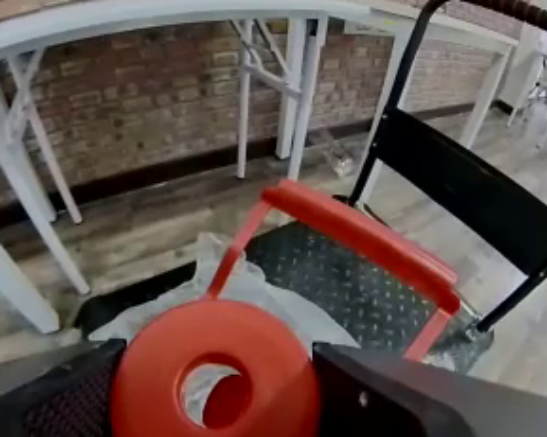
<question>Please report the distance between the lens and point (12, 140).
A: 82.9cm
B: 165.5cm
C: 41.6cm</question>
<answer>C: 41.6cm</answer>
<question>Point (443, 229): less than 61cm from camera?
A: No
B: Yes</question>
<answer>A: No</answer>
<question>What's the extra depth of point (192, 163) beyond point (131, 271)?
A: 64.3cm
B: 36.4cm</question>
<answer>B: 36.4cm</answer>
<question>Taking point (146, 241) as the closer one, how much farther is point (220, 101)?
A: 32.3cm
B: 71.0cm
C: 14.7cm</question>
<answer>C: 14.7cm</answer>
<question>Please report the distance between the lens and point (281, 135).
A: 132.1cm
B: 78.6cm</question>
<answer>A: 132.1cm</answer>
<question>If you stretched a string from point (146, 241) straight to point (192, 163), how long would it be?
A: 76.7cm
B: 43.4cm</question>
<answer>B: 43.4cm</answer>
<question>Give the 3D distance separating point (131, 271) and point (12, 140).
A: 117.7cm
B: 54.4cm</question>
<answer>B: 54.4cm</answer>
